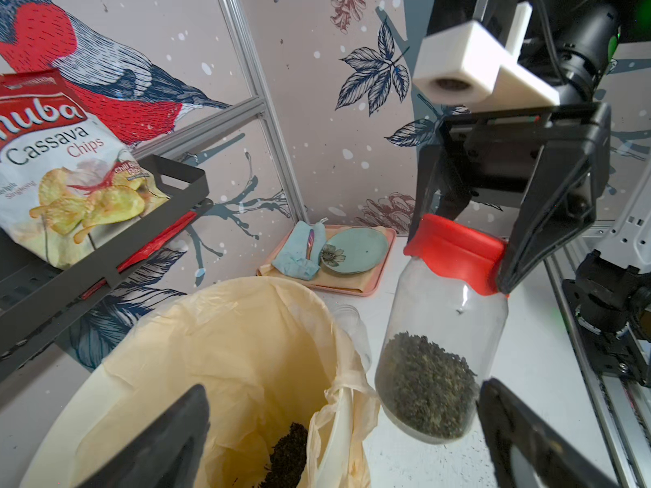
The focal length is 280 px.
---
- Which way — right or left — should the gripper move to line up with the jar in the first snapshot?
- right
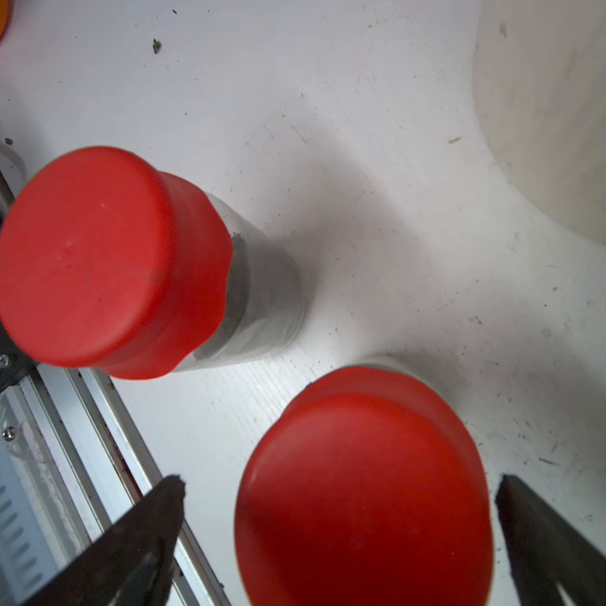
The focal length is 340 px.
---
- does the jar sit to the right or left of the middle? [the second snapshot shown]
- left
